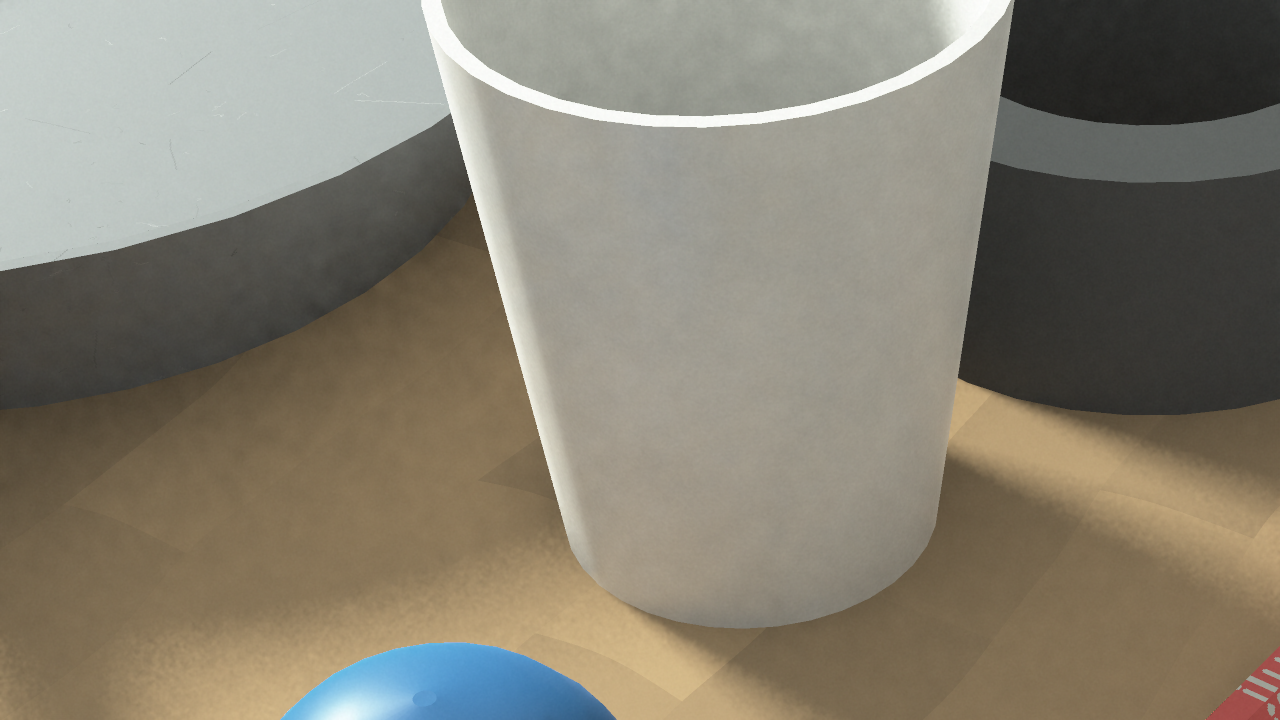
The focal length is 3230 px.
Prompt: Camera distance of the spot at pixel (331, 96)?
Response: The spot at pixel (331, 96) is at a depth of 66.5 cm.

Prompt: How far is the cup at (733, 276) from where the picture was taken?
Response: The range from the camera to the cup at (733, 276) is 47.3 cm.

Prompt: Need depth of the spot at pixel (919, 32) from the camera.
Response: The depth at the spot at pixel (919, 32) is 52.3 cm.

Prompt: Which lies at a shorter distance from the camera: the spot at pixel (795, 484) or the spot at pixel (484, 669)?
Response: Out of the spot at pixel (795, 484) and the spot at pixel (484, 669), closest to the camera is the spot at pixel (484, 669).

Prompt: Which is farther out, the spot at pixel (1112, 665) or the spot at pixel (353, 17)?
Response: Of the spot at pixel (1112, 665) and the spot at pixel (353, 17), the one with the larger depth is the spot at pixel (353, 17).

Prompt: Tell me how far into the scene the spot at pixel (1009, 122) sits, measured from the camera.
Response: The estimated depth of the spot at pixel (1009, 122) from the camera is 55.5 cm.

